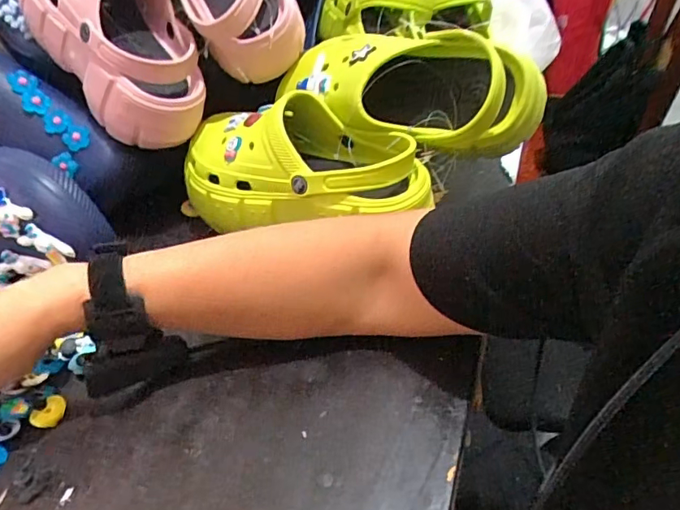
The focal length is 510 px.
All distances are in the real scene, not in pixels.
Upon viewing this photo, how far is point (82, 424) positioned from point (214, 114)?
315 mm

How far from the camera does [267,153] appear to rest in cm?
44.3

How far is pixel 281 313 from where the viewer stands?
36.2 centimetres

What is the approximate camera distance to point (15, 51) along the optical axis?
0.564m

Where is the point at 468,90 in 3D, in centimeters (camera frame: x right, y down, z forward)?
(11.6, -14.9, 46.4)

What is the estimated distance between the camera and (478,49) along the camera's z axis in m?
0.444

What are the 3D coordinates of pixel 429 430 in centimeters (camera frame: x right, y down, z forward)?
(5.8, 11.4, 33.5)

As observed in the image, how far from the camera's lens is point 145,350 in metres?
0.365

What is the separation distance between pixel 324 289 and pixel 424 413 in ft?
0.352

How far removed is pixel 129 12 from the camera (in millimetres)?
532

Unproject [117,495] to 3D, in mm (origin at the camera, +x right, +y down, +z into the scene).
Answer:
(-139, 151, 322)

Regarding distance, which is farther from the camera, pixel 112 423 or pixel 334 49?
pixel 334 49

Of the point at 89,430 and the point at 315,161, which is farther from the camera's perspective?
the point at 315,161

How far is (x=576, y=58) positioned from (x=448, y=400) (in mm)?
1451

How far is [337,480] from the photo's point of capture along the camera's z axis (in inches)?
12.40

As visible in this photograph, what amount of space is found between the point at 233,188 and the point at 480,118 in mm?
223

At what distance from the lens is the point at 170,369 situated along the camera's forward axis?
0.377m

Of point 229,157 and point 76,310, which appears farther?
point 229,157

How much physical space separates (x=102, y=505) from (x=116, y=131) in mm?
323

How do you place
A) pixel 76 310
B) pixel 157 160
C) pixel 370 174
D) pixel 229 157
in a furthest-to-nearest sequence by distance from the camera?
pixel 157 160 > pixel 229 157 > pixel 370 174 > pixel 76 310

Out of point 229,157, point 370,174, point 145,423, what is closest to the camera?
point 145,423

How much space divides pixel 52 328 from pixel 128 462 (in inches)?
3.97

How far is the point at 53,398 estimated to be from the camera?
38.1 cm
